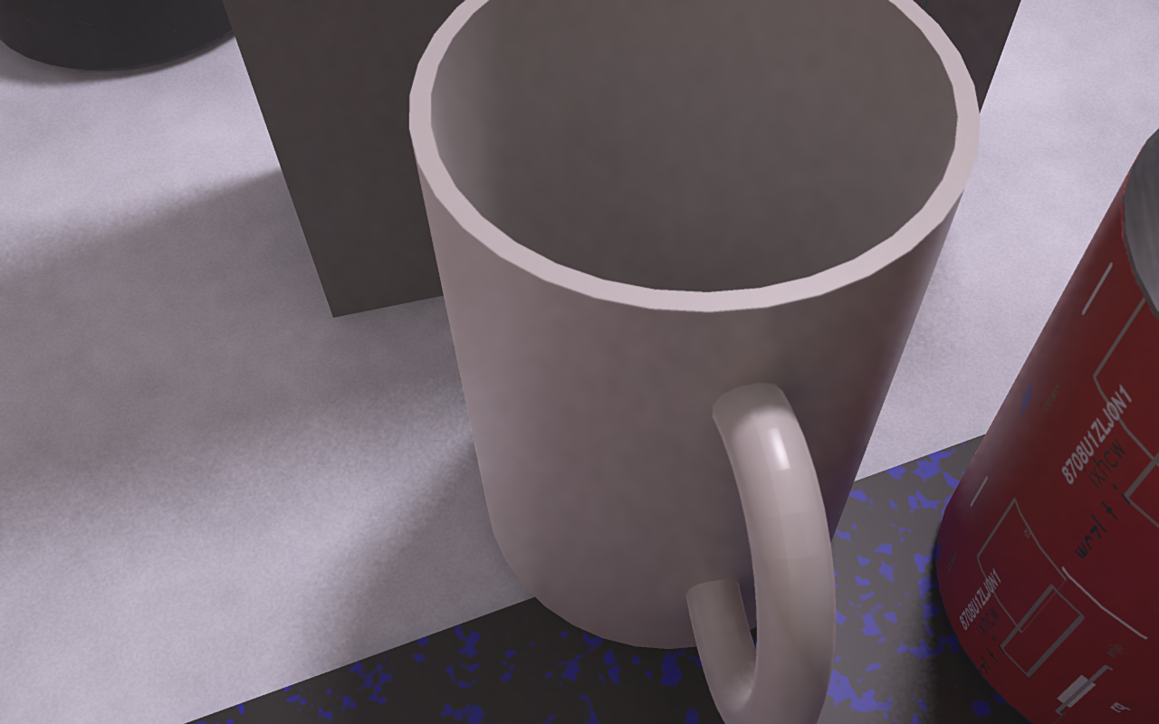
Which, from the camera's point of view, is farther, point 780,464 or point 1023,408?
point 1023,408

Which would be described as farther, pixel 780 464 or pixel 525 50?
pixel 525 50

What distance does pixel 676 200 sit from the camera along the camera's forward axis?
220 millimetres

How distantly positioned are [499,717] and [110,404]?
12.6 centimetres

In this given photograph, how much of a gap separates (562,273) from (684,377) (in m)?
0.022

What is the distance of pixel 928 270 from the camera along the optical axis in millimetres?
146

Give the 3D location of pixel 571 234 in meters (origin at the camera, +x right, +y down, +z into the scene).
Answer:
(-0.002, -0.026, 0.221)

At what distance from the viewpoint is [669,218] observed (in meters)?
0.225

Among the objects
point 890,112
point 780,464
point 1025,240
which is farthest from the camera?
point 1025,240

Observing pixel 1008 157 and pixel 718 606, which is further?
pixel 1008 157

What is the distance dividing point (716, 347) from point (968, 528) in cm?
9.5

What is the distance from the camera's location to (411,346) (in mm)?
269

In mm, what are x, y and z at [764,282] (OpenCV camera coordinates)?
(40, -17, 230)

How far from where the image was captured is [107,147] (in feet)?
1.031

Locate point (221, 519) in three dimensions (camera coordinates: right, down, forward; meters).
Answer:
(-0.081, 0.036, 0.242)

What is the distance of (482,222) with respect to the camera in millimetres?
137

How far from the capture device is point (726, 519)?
6.79 inches

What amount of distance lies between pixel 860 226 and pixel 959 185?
55 millimetres

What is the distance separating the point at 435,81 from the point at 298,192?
0.308ft

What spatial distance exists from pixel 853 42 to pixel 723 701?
4.33 inches

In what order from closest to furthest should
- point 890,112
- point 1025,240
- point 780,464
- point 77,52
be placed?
point 780,464, point 890,112, point 1025,240, point 77,52

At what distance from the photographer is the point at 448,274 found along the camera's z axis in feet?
0.507

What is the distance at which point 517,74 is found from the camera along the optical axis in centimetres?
18.0
